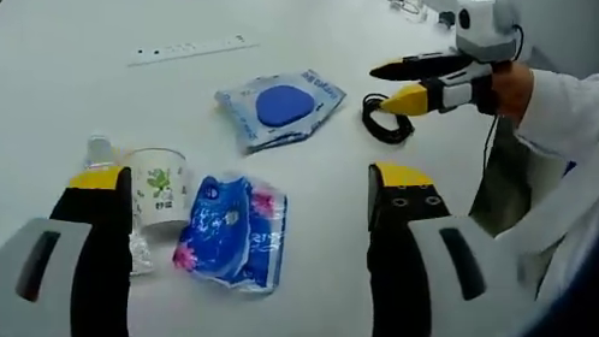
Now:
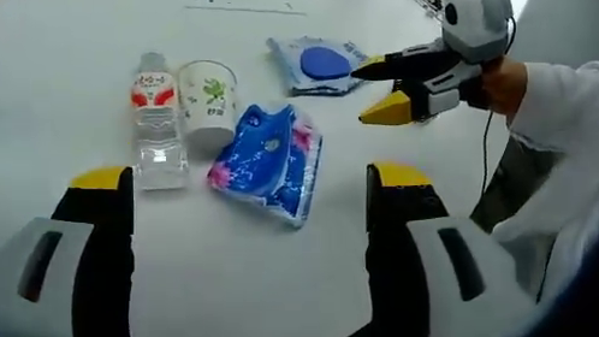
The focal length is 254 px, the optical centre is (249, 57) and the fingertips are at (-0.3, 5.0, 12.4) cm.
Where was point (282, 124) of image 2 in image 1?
[238, 195]
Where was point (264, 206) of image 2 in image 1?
[229, 287]
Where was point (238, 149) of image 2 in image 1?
[199, 226]
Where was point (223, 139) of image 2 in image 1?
[178, 226]
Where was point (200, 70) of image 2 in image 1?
[144, 160]
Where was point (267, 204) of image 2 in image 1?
[232, 284]
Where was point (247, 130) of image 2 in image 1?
[204, 205]
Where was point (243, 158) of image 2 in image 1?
[205, 235]
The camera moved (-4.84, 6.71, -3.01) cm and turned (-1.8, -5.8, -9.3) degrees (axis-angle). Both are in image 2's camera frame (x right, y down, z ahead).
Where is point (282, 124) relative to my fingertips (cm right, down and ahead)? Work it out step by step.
In image 1: (238, 195)
Lens distortion: too large to triangulate
Estimated depth ≈ 29.2 cm
Right of the camera ≈ 3.8 cm
Down from the camera ≈ 7.9 cm
From the fingertips = (right, down, depth) - fingertips = (3.8, 7.9, 29.2) - (-0.3, 5.0, 12.4) = (4.1, 2.9, 16.8) cm
Would the fingertips close on that exact spot? no
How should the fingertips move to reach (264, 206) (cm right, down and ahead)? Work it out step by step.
In image 1: (229, 287)
Lens distortion: too large to triangulate
Estimated depth ≈ 20.9 cm
Right of the camera ≈ 1.4 cm
Down from the camera ≈ 14.0 cm
From the fingertips = (right, down, depth) - fingertips = (1.4, 14.0, 20.9) - (-0.3, 5.0, 12.4) = (1.7, 9.0, 8.5) cm
Would the fingertips close on that exact spot? no
